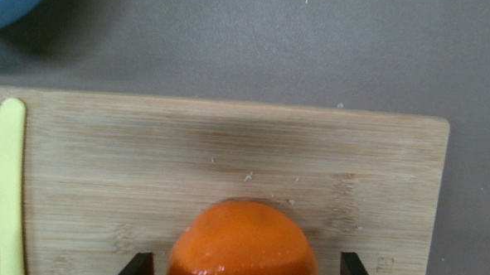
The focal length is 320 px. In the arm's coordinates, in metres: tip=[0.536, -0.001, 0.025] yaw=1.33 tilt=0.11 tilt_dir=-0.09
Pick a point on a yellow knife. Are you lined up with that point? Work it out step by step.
Yellow knife: at (12, 210)
Spot straight below the gripper: (248, 259)
Error right in the picture ≈ -0.129 m
Error up in the picture ≈ 0.023 m
Picture right, in the arm's axes = (cos(yaw), sin(yaw)) = (cos(1.33), sin(1.33)) = (0.238, 0.971)
Picture up, in the arm's axes = (-sin(yaw), cos(yaw)) = (-0.971, 0.238)
Move = error right × picture right + error up × picture up = -0.129 × (0.238, 0.971) + 0.023 × (-0.971, 0.238) = (-0.053, -0.120) m
Target = tip + move = (0.536, -0.001) + (-0.053, -0.120) = (0.483, -0.121) m
Distance to move = √((-0.053)² + (-0.120)²) = 0.131 m
Lined up (within 0.02 m)? 0.131 ≥ 0.02, so no
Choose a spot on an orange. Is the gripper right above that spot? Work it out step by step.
Orange: at (241, 268)
Spot straight below the gripper: (248, 259)
Error right in the picture ≈ -0.001 m
Error up in the picture ≈ 0.014 m, ignoring height (the point only appears below the landing spot because of the viewpoint)
Picture right, in the arm's axes = (cos(yaw), sin(yaw)) = (cos(1.33), sin(1.33)) = (0.238, 0.971)
Picture up, in the arm's axes = (-sin(yaw), cos(yaw)) = (-0.971, 0.238)
Move = error right × picture right + error up × picture up = -0.001 × (0.238, 0.971) + 0.014 × (-0.971, 0.238) = (-0.014, 0.002) m
Target = tip + move = (0.536, -0.001) + (-0.014, 0.002) = (0.522, 0.001) m
Distance to move = √((-0.014)² + 0.002²) = 0.014 m
Lined up (within 0.02 m)? 0.014 < 0.02, so yes
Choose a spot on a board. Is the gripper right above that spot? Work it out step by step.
Board: at (125, 169)
Spot straight below the gripper: (248, 259)
Error right in the picture ≈ -0.067 m
Error up in the picture ≈ 0.043 m
Picture right, in the arm's axes = (cos(yaw), sin(yaw)) = (cos(1.33), sin(1.33)) = (0.238, 0.971)
Picture up, in the arm's axes = (-sin(yaw), cos(yaw)) = (-0.971, 0.238)
Move = error right × picture right + error up × picture up = -0.067 × (0.238, 0.971) + 0.043 × (-0.971, 0.238) = (-0.058, -0.055) m
Target = tip + move = (0.536, -0.001) + (-0.058, -0.055) = (0.478, -0.056) m
Distance to move = √((-0.058)² + (-0.055)²) = 0.080 m
Lined up (within 0.02 m)? 0.080 ≥ 0.02, so no
